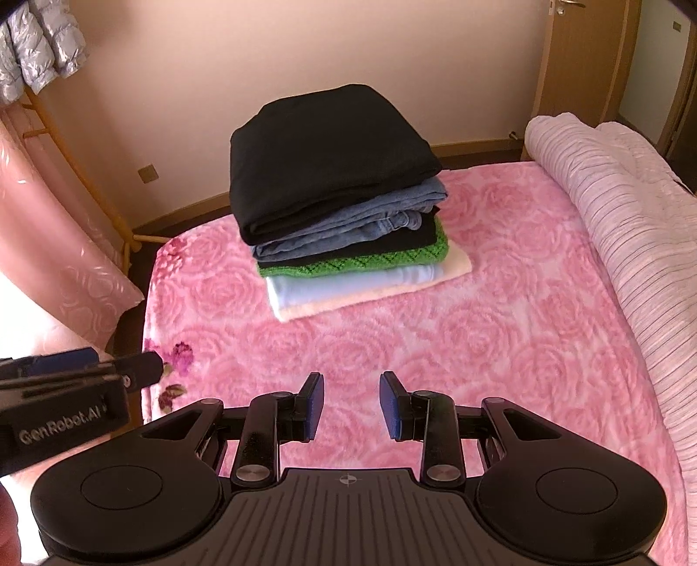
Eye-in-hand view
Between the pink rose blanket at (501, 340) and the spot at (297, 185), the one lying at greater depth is the pink rose blanket at (501, 340).
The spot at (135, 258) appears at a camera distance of 1322 millimetres.
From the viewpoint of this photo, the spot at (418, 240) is 429 millimetres away.
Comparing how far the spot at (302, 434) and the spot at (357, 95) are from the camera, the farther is the spot at (357, 95).
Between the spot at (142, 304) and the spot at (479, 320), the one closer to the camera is the spot at (479, 320).
